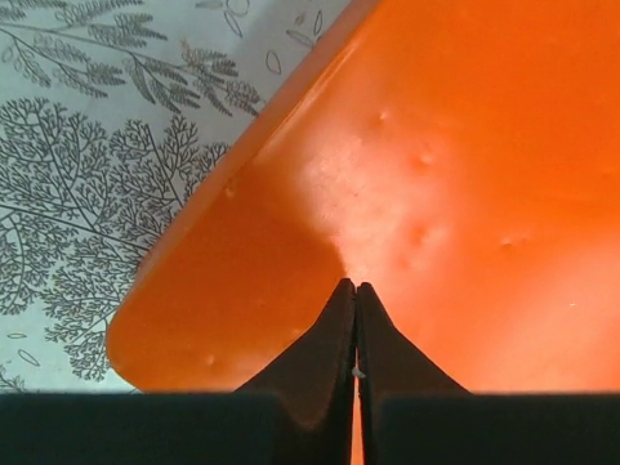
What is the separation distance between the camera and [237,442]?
0.033 meters

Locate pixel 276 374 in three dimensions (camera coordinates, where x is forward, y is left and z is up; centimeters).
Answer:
(8.6, 0.5, -2.2)

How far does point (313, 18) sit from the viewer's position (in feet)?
0.696

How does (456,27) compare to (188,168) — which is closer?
(456,27)

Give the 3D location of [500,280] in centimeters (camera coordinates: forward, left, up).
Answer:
(16.1, -5.7, -1.4)

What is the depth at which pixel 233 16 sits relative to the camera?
0.206m

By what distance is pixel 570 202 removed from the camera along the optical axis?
15.9 centimetres

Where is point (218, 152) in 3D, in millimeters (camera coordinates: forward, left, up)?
(216, 34, 31)

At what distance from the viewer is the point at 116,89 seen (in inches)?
8.02

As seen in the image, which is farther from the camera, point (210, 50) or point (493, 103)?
point (210, 50)

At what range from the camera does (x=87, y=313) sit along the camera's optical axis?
8.67 inches

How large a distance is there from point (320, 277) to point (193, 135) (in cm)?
9.4

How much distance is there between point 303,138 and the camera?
13.8 centimetres

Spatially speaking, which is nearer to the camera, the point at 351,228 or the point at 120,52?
the point at 351,228

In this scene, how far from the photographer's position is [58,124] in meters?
0.203

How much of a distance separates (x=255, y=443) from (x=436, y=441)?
0.42 inches

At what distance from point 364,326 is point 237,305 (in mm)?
43

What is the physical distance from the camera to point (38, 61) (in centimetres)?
19.7

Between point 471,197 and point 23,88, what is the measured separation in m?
0.155

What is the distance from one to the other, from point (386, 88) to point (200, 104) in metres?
0.093

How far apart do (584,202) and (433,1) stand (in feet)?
0.246
